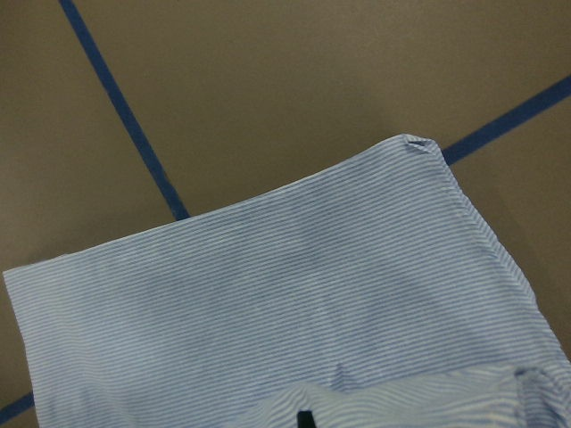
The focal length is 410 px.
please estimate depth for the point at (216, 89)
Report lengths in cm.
About 27.4 cm.
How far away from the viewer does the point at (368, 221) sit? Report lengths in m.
The point at (368, 221) sits about 0.239 m away.
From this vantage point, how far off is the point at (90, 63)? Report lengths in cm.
29.8 cm.
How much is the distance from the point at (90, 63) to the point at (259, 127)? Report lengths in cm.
approx 13.8 cm
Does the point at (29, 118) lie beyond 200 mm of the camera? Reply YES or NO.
YES
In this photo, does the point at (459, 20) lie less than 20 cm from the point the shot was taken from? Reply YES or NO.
NO
